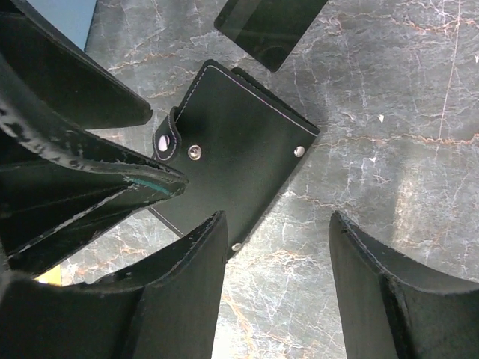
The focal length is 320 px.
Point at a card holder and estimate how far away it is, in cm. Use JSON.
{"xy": [235, 138], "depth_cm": 19.1}
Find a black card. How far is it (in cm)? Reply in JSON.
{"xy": [263, 24], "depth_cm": 19.8}
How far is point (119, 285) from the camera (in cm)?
6.6
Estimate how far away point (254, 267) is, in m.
0.214
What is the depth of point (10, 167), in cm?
9.1
